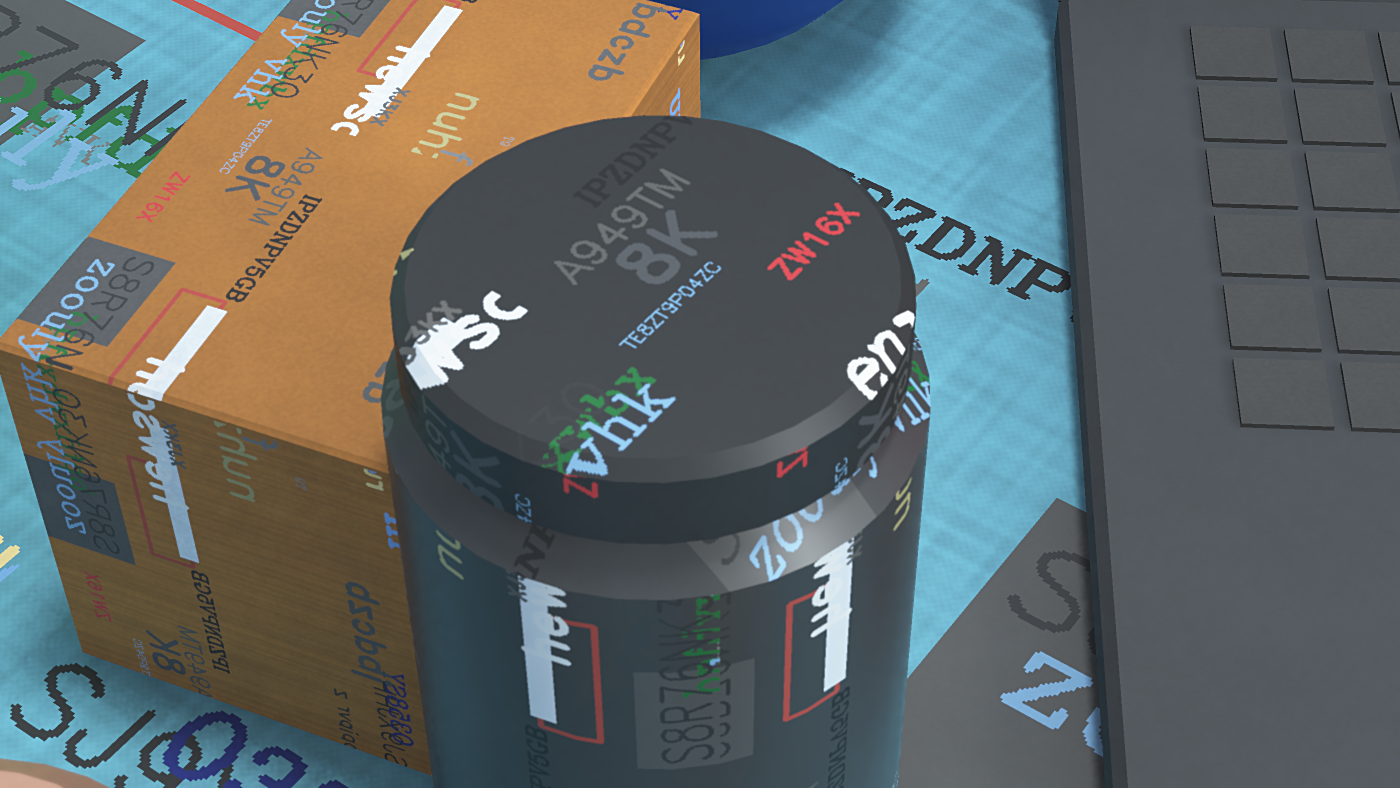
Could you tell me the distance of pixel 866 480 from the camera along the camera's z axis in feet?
1.021

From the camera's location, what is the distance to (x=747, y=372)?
0.986ft

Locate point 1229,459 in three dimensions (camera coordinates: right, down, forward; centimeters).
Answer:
(9.1, 1.1, 43.0)

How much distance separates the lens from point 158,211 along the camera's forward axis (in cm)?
38.4

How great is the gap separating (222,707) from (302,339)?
0.253 feet

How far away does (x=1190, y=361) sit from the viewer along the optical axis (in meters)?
0.447

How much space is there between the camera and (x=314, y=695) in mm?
397

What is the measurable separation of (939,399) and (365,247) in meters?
0.125

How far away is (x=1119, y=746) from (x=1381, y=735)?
41 mm

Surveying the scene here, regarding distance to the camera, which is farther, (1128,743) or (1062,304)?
(1062,304)

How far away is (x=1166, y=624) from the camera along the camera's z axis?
1.331 ft

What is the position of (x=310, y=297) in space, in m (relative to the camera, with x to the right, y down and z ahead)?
(-0.058, -0.014, 0.371)

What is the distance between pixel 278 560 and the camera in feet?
1.227

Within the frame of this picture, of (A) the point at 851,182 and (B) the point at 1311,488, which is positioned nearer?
(A) the point at 851,182

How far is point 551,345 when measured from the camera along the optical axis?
0.304m

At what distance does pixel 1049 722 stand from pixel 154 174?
0.167 metres
